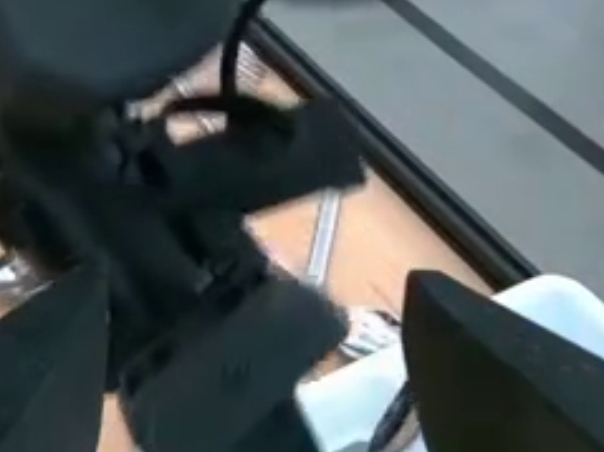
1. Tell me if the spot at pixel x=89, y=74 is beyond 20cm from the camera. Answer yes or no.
No.
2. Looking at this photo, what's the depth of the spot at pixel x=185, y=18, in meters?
It's 0.172m away.
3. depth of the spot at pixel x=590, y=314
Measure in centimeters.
That's 46.2cm.
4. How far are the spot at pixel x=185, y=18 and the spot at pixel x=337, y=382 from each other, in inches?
Close to 10.6in.
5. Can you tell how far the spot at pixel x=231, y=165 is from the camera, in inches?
About 10.1in.
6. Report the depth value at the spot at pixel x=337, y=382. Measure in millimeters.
Approximately 409mm.
